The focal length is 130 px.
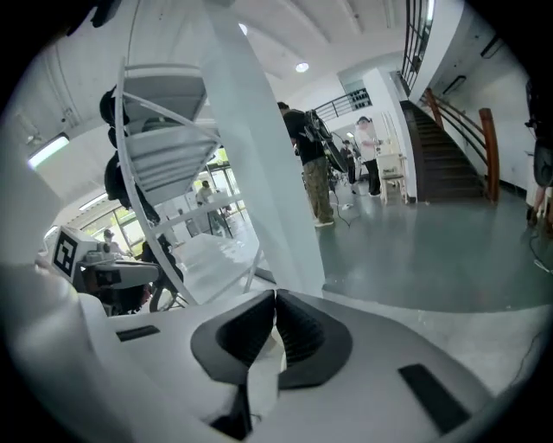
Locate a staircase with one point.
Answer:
[448,156]

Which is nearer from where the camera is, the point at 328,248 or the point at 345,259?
the point at 345,259

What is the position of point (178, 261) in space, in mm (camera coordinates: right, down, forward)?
(-871, 343, 968)

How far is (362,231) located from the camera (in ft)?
4.255

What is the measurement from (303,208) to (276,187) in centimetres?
20.5

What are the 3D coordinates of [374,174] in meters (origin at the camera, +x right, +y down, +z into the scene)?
(1.938, -0.966, 2.129)

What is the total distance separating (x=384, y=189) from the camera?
178.9 centimetres

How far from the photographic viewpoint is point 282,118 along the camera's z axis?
0.555 metres

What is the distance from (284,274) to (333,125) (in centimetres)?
613.5

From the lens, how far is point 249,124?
0.419 meters

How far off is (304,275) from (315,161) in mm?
1353

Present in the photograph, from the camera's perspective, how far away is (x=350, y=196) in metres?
2.782

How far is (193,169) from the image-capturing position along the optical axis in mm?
1087

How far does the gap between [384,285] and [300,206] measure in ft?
2.398

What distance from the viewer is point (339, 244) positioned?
1.229 m

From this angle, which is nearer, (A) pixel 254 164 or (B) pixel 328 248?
(A) pixel 254 164

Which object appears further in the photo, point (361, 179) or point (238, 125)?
point (361, 179)

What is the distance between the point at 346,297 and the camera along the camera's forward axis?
0.679 meters
